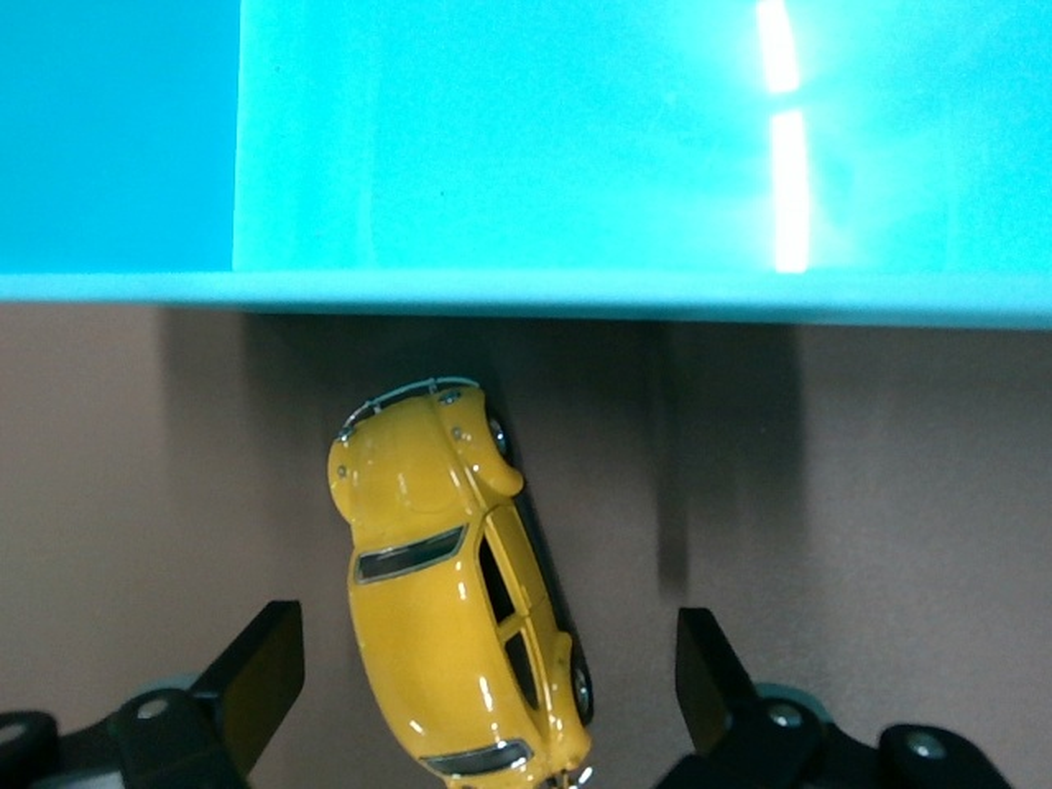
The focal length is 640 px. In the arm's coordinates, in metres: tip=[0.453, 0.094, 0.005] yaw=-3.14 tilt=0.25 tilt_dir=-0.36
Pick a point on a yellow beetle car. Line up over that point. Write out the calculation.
Yellow beetle car: at (446, 577)
Where the gripper would land: (491, 642)
Offset right in the image ≈ -0.005 m
Offset up in the image ≈ 0.021 m
Image right, in the arm's axes = (cos(yaw), sin(yaw)) = (cos(-3.14), sin(-3.14)) = (-1.000, -0.002)
Image up, in the arm's axes = (-sin(yaw), cos(yaw)) = (0.002, -1.000)
Move = offset right × image right + offset up × image up = -0.005 × (-1.000, -0.002) + 0.021 × (0.002, -1.000) = (0.005, -0.021) m
Target = tip + move = (0.453, 0.094) + (0.005, -0.021) = (0.458, 0.073) m
Length of the move = √(0.005² + (-0.021)²) = 0.022 m
Lined up before moving (within 0.02 m)? 0.022 ≥ 0.02, so no
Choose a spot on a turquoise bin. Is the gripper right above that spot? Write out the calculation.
Turquoise bin: at (493, 163)
Where the gripper would land: (491, 642)
Offset right in the image ≈ 0.000 m
Offset up in the image ≈ 0.127 m
Image right, in the arm's axes = (cos(yaw), sin(yaw)) = (cos(-3.14), sin(-3.14)) = (-1.000, -0.002)
Image up, in the arm's axes = (-sin(yaw), cos(yaw)) = (0.002, -1.000)
Move = offset right × image right + offset up × image up = 0.000 × (-1.000, -0.002) + 0.127 × (0.002, -1.000) = (0.000, -0.127) m
Target = tip + move = (0.453, 0.094) + (0.000, -0.127) = (0.453, -0.033) m
Length of the move = √(0.000² + (-0.127)²) = 0.127 m
Lined up (within 0.02 m)? 0.127 ≥ 0.02, so no
